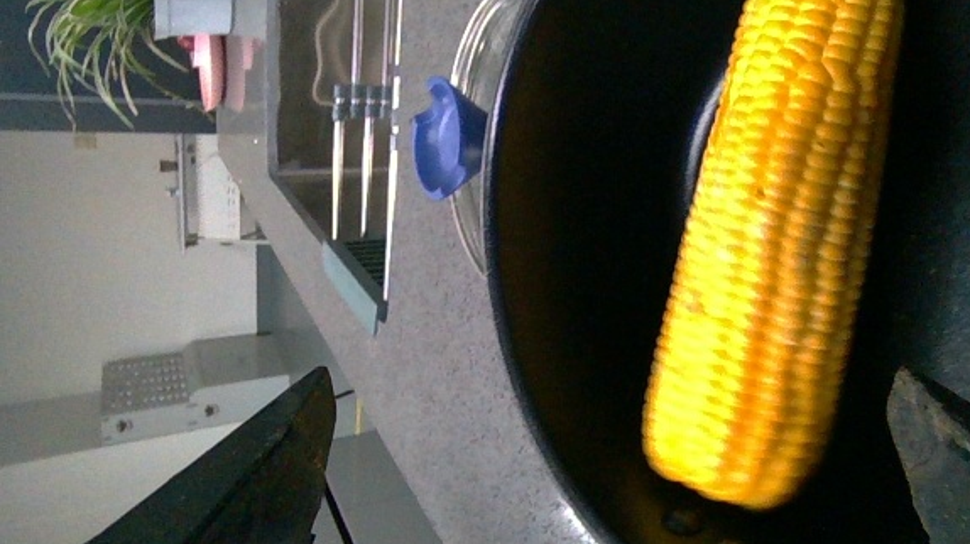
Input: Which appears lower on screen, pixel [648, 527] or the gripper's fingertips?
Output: In the 2D image, pixel [648, 527] appears lower than the gripper's fingertips.
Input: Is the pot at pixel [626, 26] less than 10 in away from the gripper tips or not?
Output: Yes.
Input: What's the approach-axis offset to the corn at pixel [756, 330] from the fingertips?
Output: 0.065 m along the approach axis.
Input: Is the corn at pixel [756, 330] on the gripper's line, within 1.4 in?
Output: No.
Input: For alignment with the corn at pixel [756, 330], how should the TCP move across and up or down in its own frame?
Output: It's 0.048 m right and 0.041 m down.
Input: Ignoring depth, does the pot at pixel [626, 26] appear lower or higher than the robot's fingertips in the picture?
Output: The pot at pixel [626, 26] is higher in the picture.
